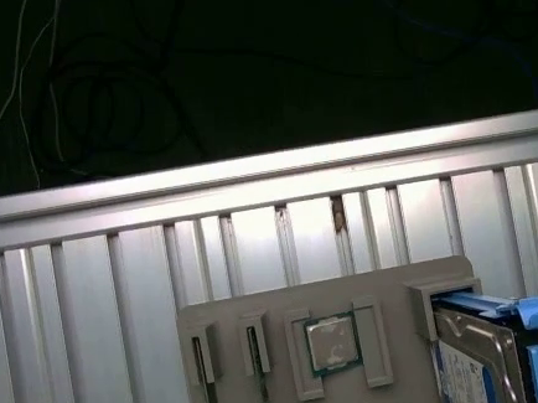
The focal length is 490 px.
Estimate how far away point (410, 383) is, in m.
0.337
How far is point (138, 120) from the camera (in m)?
1.178
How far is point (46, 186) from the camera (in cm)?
116.9
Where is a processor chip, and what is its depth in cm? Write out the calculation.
Position in the image: (331, 340)
Opposite edges: (327, 318), (337, 370)
Apparent size = sqrt((337 - 327)**2 + (370 - 318)**2) = 53 px
Physical size ~ 3.6 cm
Distance = focal length * physical size / apparent size = 490 * 3.6 / 53 = 33.3 cm
